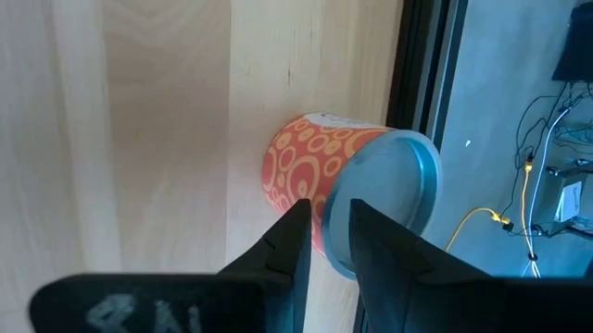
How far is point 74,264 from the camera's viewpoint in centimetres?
11.6

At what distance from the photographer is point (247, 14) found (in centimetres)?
12.3

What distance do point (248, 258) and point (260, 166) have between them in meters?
0.084

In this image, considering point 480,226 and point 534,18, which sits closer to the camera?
point 534,18

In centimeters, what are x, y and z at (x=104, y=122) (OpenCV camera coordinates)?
(-7.1, -1.6, 10.9)

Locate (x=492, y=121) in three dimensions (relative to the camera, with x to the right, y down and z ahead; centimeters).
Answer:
(118.7, -26.5, 178.9)

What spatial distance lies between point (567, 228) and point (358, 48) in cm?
315.9

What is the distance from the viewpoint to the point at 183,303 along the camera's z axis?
3.4 centimetres

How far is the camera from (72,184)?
10.9 cm

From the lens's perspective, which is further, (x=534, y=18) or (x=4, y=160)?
(x=534, y=18)

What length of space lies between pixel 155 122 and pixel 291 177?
0.190 feet

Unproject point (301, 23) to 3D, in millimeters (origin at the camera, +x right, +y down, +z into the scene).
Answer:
(2, -65, 136)

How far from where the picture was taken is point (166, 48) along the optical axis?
0.368 ft

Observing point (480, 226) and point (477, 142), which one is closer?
point (477, 142)

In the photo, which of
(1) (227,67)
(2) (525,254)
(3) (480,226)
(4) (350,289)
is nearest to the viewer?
(1) (227,67)

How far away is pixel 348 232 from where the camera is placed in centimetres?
10.4

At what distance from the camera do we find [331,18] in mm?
143

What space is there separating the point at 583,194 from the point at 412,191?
3194 mm

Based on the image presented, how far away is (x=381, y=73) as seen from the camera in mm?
166

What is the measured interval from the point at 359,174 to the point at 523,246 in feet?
10.236

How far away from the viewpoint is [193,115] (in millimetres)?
123

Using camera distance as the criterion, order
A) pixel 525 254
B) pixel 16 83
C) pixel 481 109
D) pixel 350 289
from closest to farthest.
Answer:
pixel 16 83 → pixel 350 289 → pixel 481 109 → pixel 525 254

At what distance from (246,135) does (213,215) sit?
1.59 inches
